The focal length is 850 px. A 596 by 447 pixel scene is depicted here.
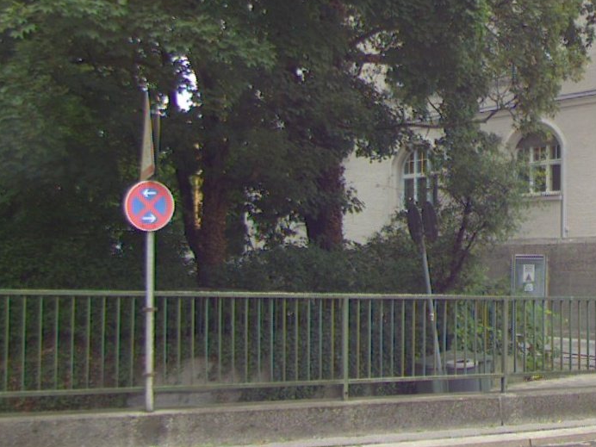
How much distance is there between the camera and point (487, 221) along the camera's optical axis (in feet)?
47.3

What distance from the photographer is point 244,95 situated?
14590mm

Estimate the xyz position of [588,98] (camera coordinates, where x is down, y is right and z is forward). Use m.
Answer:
(-3.38, 8.01, 22.61)

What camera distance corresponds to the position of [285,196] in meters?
15.1

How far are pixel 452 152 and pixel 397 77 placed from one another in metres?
3.58

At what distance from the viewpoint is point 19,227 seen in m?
13.4

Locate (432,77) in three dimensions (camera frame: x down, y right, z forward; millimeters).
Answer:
(-1859, 1794, 11181)

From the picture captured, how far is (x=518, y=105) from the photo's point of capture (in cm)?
1309

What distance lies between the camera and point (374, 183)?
29137 millimetres

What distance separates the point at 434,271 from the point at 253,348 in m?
5.61

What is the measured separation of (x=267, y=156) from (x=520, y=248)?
13.7 m

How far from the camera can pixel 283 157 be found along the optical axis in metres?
12.3

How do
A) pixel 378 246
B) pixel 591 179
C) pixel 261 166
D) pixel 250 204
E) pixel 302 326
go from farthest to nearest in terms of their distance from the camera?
pixel 591 179
pixel 378 246
pixel 250 204
pixel 302 326
pixel 261 166

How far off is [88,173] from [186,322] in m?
2.76

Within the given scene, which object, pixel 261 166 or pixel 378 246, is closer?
pixel 261 166

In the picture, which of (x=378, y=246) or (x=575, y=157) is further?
(x=575, y=157)

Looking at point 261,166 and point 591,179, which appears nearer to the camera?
point 261,166

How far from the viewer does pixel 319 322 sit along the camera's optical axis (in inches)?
584

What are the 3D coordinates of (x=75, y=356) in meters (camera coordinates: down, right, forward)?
(1.94, -3.23, 13.59)

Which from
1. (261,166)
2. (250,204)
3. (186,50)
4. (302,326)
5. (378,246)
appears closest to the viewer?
(186,50)

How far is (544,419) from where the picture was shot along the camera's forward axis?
8.54 metres

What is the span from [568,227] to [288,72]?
1119 cm

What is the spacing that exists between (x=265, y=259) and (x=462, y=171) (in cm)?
369
